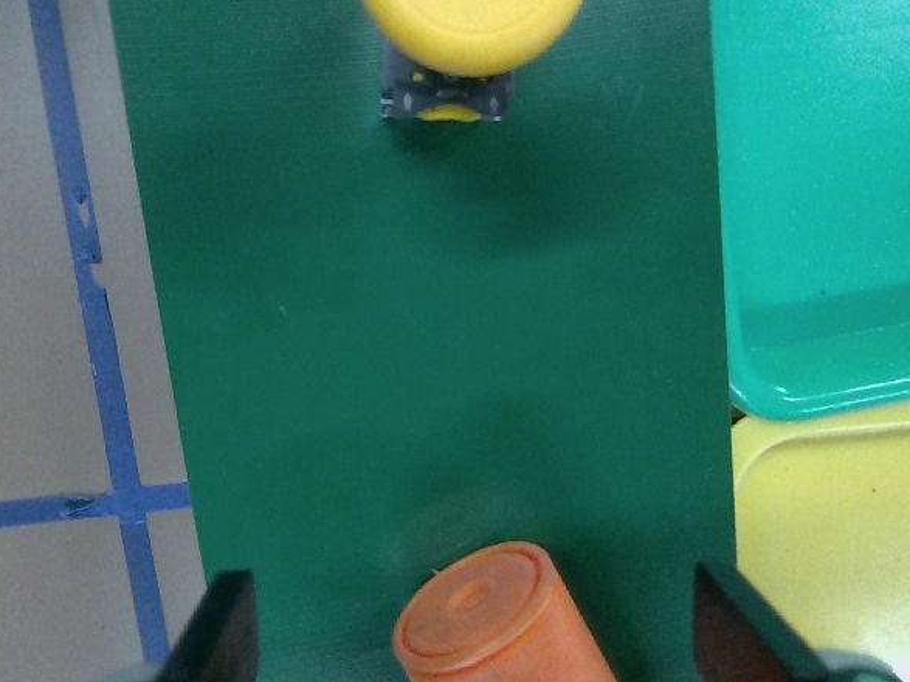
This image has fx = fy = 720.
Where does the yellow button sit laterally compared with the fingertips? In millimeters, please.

3 left

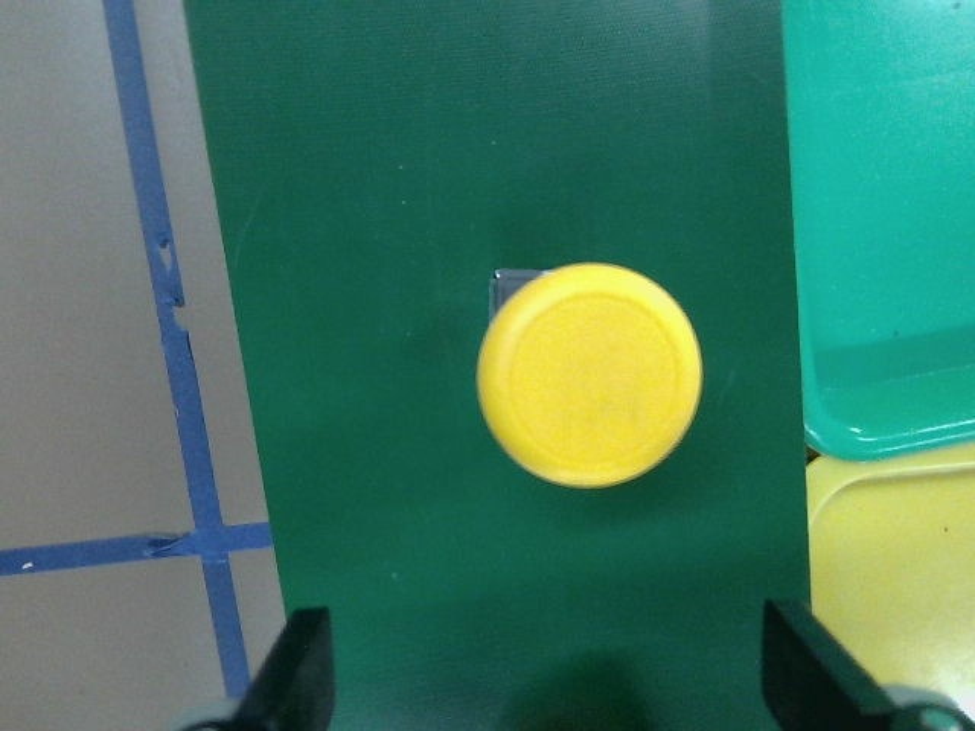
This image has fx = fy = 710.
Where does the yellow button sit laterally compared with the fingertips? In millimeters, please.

8 right

